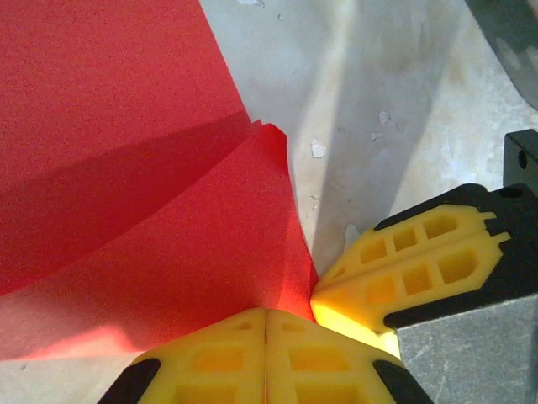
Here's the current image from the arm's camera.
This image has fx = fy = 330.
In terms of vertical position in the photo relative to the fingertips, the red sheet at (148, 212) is further up.
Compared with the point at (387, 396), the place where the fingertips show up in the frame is higher.
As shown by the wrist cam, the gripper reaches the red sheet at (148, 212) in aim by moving up.
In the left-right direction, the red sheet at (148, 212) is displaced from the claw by 0.029 m to the left.
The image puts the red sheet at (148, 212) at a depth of 0.081 m.
